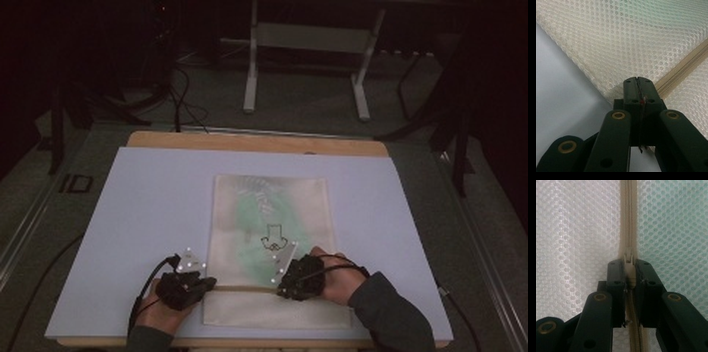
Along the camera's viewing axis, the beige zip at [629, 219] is 10.0cm out.
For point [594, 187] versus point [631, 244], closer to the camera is point [631, 244].
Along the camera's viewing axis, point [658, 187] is 11.6cm out.
